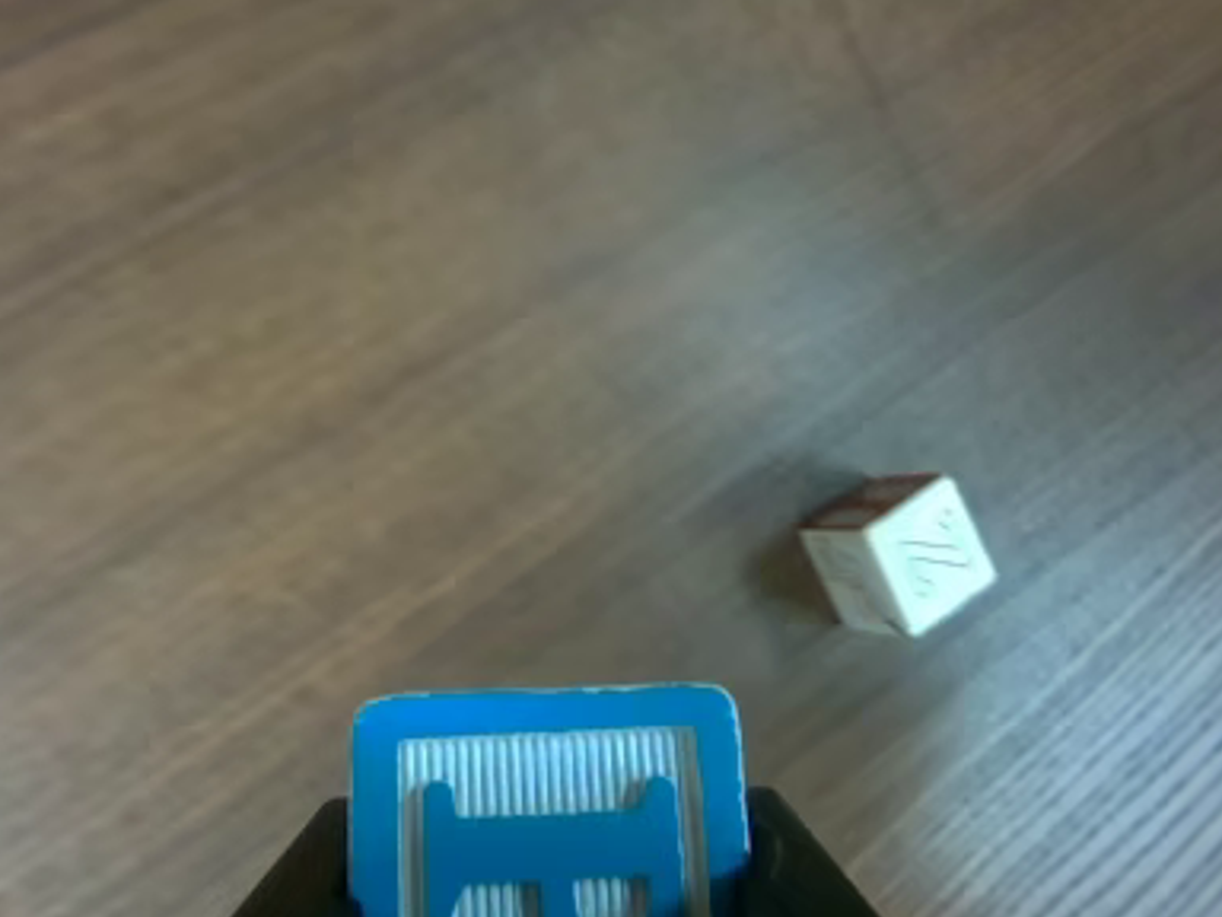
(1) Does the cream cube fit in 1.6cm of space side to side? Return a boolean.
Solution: false
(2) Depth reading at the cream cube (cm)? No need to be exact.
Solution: 25cm
